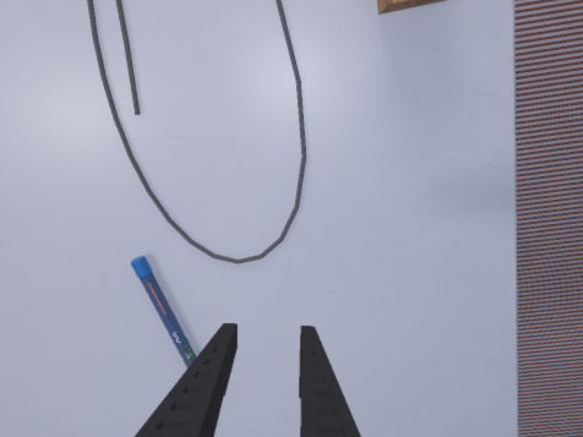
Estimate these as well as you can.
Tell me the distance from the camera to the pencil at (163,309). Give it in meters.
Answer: About 0.306 m.
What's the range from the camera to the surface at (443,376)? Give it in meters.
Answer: I'd estimate 0.321 m.
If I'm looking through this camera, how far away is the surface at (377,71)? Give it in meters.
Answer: Its depth is about 0.247 m.
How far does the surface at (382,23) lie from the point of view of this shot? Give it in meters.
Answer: 0.237 m or so.
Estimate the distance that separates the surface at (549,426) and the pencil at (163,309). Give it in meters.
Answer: Straight line: 1.387 m.
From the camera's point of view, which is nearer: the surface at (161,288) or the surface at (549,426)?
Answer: The nearer one is the surface at (161,288).
